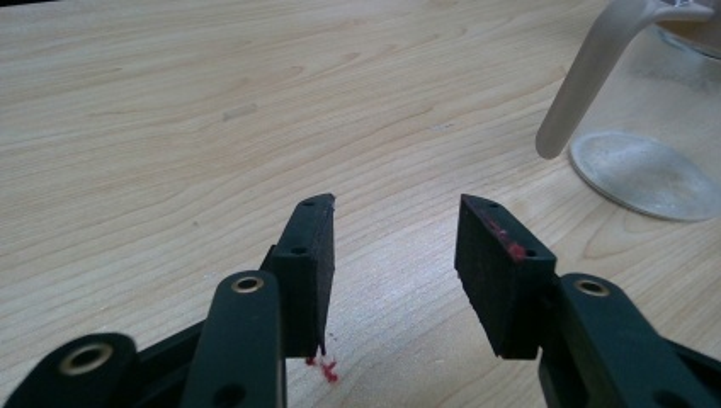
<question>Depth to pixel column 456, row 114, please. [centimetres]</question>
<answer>23.8 cm.</answer>
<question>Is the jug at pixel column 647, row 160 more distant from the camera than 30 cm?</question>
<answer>No.</answer>
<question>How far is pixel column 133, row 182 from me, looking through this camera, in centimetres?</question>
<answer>18.4 cm.</answer>
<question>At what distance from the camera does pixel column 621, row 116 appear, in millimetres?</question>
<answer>223 mm.</answer>
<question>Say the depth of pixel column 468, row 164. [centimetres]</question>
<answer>20.4 cm.</answer>
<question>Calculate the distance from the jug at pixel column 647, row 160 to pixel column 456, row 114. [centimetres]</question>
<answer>10.8 cm.</answer>
